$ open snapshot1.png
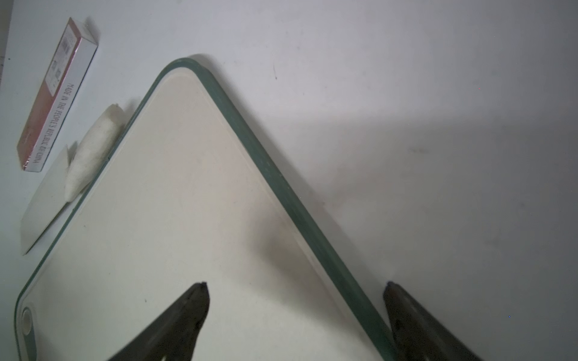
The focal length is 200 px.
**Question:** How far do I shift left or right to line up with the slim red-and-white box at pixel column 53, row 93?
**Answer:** 29.3 cm left

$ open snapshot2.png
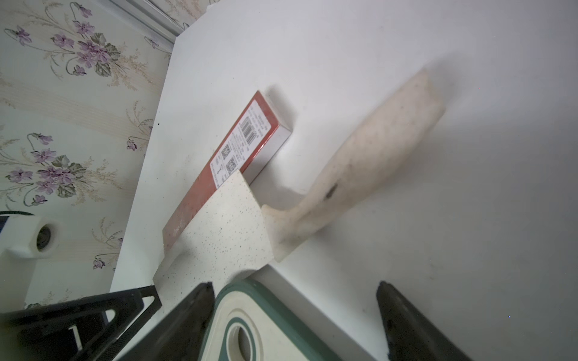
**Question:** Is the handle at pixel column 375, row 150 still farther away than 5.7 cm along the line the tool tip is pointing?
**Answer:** no

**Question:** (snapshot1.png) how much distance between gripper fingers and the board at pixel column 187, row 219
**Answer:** 9.6 cm

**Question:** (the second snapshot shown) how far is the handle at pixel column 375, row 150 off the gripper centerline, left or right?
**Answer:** 4.3 cm right

